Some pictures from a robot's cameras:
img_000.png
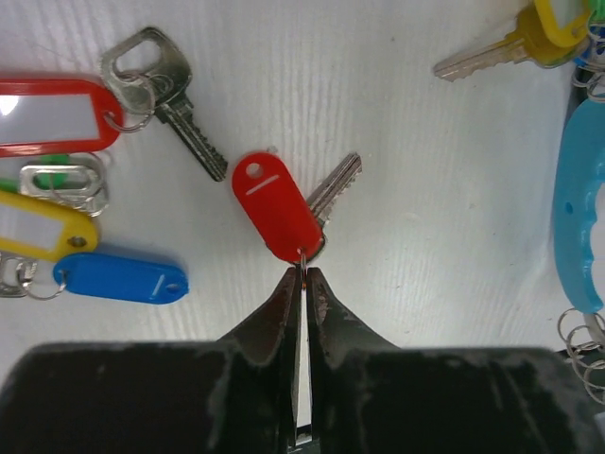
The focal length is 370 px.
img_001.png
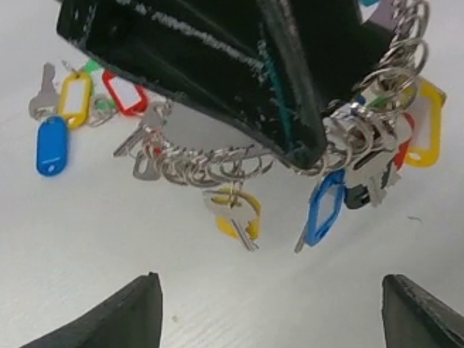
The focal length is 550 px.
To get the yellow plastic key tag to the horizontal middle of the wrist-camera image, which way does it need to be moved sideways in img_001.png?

right

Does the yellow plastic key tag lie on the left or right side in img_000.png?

left

